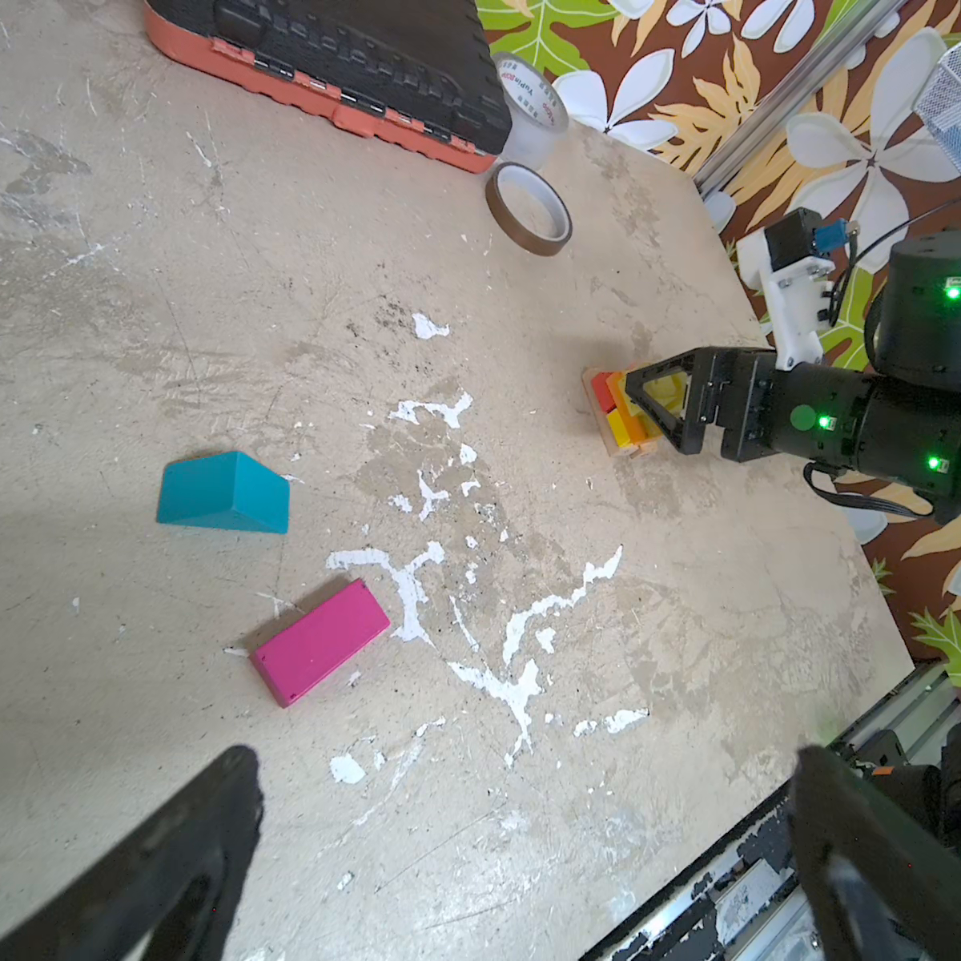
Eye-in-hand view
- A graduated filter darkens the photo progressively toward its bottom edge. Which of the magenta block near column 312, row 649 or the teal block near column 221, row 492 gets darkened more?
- The magenta block
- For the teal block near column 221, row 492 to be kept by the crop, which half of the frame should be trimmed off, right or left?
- Right
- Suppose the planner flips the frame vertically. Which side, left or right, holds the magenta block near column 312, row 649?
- Left
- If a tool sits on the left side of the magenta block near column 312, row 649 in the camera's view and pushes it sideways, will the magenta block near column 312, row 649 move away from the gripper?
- No
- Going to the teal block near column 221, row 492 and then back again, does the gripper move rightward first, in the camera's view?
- No
